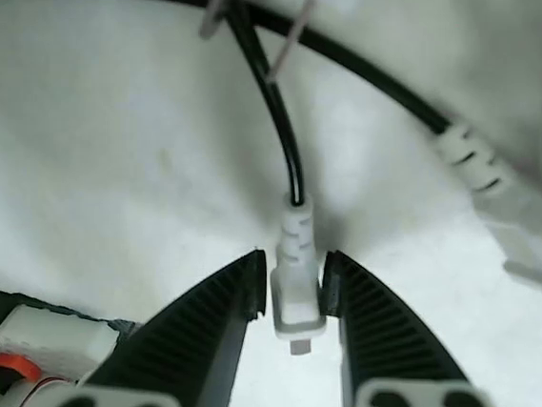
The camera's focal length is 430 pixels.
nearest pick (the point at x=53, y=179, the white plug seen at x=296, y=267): the white plug seen at x=296, y=267
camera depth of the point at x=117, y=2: 3.7 inches
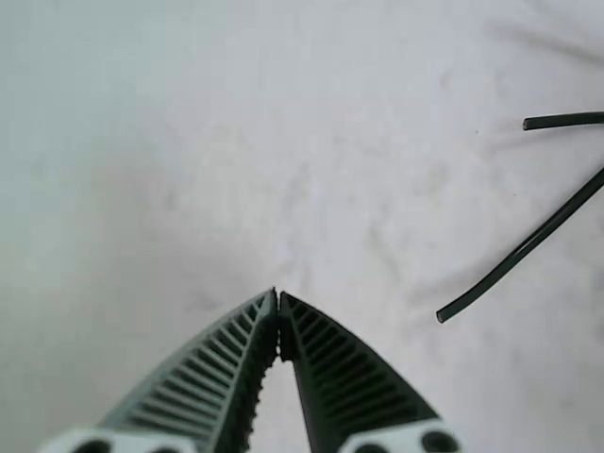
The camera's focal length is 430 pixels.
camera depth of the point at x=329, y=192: 6.8 inches
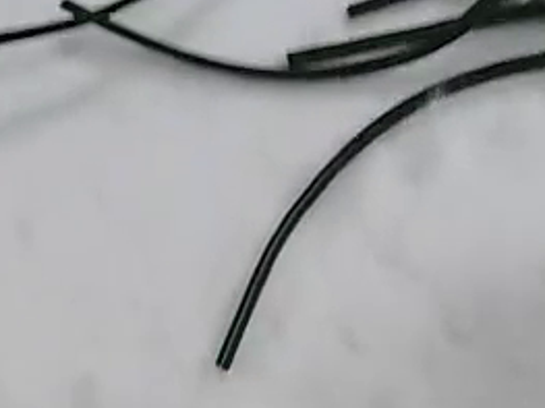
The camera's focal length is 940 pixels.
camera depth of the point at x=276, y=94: 9.1 inches
